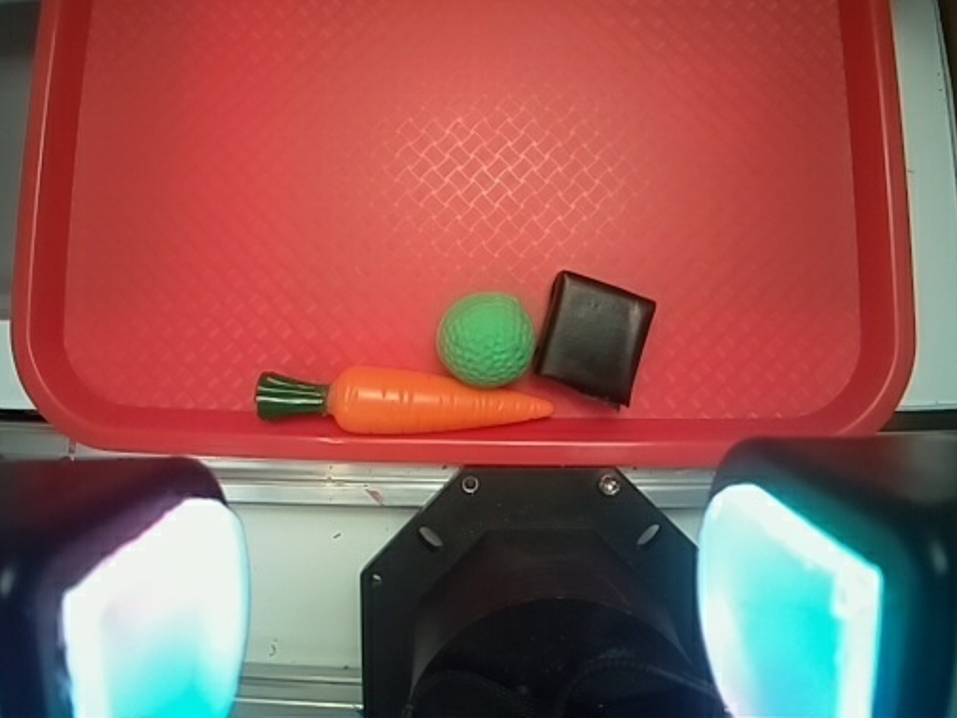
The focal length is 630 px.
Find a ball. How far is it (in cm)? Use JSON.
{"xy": [489, 340], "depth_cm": 26.5}
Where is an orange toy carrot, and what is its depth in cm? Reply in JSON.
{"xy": [425, 400], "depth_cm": 26.7}
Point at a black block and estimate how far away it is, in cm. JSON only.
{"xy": [594, 336], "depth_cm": 27.1}
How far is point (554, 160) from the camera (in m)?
0.302
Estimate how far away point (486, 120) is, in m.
0.305
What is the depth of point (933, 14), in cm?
30.2
